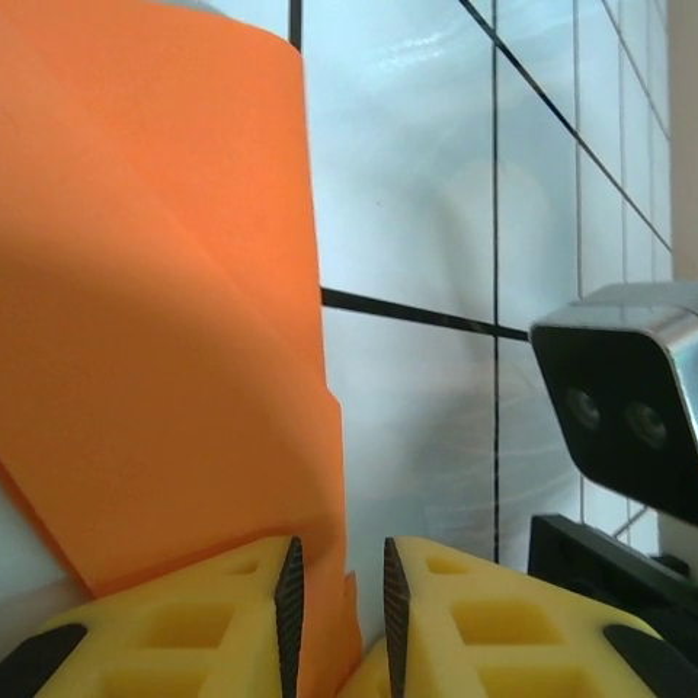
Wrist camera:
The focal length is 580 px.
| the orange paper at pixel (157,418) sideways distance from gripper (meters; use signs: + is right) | -0.03 |
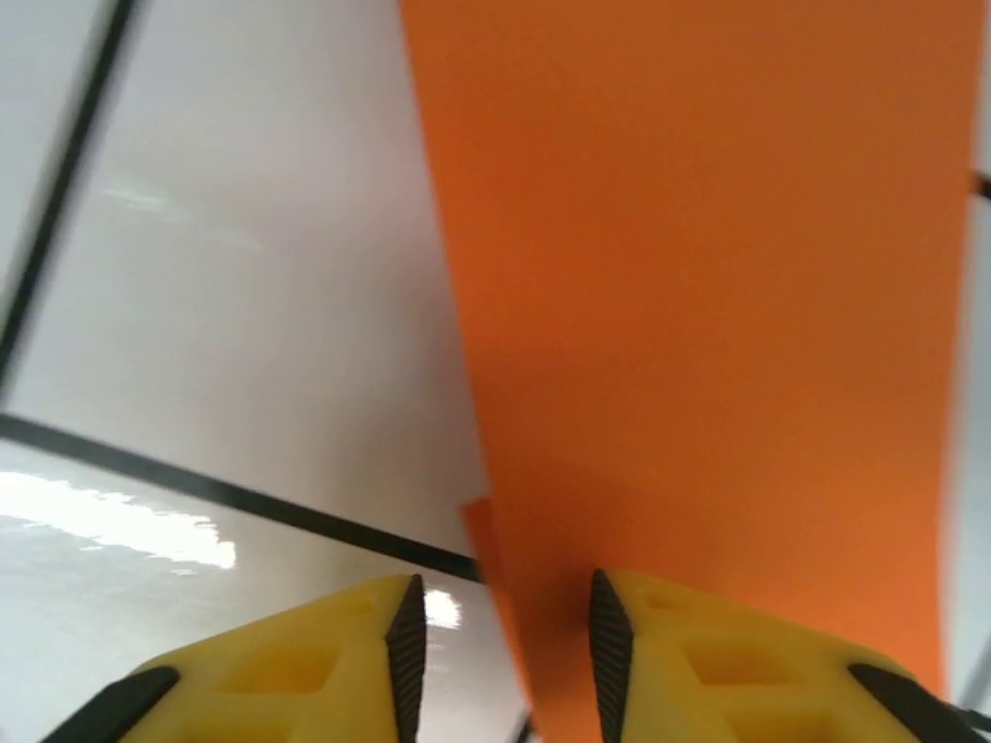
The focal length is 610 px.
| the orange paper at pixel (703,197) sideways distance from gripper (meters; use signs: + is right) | 0.03 |
